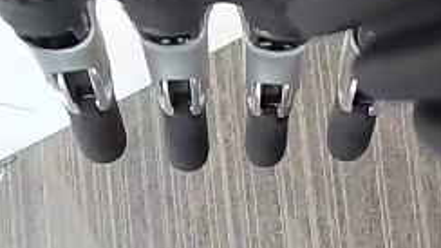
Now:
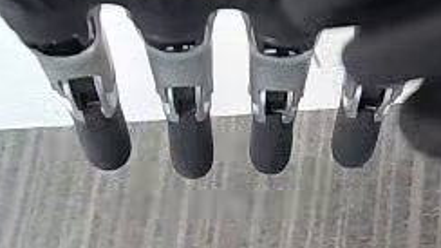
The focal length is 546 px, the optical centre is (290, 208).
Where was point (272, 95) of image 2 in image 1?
on the gripper
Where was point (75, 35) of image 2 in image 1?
on the gripper
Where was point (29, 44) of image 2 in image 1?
on the gripper
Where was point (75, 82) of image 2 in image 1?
on the gripper
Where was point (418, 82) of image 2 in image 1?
on the gripper
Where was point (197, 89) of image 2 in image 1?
on the gripper
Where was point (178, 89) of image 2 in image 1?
on the gripper
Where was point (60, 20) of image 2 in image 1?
on the gripper
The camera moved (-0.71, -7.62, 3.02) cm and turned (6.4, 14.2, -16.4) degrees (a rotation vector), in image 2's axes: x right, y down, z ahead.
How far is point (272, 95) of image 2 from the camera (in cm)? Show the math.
Same point in image 1: it moves with the camera, so can't triangulate
Estimated depth ≈ 16.1 cm
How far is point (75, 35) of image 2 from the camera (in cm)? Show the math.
Same point in image 1: it moves with the camera, so can't triangulate
Estimated depth ≈ 10.7 cm
